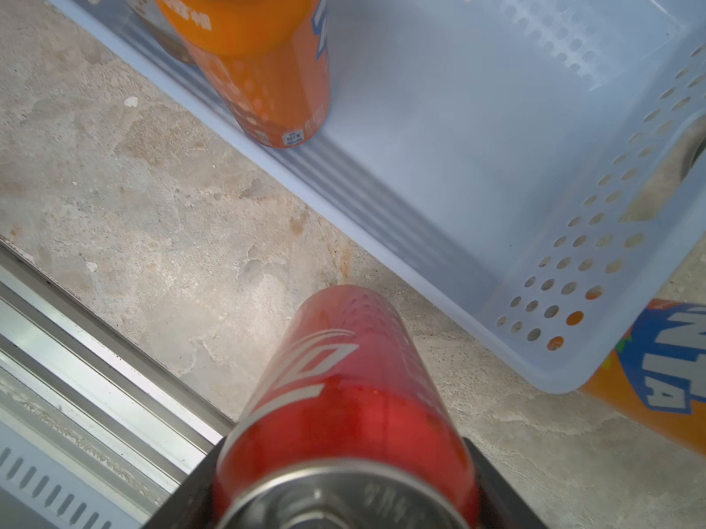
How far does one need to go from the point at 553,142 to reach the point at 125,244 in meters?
0.311

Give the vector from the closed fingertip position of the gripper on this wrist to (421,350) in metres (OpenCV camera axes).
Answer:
(0.053, 0.004, 0.127)

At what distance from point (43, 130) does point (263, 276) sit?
0.591 feet

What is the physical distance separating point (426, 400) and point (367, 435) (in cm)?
2.0

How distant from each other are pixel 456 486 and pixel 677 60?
0.289 m

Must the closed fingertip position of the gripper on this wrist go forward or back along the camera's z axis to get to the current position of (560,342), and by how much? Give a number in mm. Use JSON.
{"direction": "forward", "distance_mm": 61}

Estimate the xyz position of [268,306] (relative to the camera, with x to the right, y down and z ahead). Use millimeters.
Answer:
(-63, 30, 215)

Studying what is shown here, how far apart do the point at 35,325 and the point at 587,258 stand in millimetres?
366

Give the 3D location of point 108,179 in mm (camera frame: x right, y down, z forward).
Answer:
(-174, -56, 208)

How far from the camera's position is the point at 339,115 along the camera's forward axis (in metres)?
0.209

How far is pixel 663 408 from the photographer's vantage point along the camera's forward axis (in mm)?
134

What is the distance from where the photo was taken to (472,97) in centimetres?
21.4

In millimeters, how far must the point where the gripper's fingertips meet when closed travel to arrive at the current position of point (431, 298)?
69

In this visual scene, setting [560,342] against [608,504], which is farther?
[608,504]

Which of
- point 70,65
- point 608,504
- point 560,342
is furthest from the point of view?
point 608,504

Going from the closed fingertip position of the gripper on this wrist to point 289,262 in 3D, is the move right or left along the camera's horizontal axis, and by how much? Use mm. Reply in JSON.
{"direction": "left", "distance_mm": 44}

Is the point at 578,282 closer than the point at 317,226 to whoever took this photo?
Yes

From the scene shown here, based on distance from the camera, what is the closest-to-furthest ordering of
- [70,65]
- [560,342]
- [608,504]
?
[560,342] < [70,65] < [608,504]

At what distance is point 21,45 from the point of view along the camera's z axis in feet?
0.666

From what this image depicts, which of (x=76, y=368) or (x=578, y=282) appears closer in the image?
(x=578, y=282)

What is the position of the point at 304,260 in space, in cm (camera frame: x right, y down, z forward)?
(-3.6, -0.2, 21.5)

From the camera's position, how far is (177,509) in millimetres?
60

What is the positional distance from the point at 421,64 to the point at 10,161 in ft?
0.965

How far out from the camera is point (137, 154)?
0.683ft

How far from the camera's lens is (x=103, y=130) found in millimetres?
207

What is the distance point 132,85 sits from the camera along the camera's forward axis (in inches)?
8.13

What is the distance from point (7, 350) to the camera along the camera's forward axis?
8.07 inches
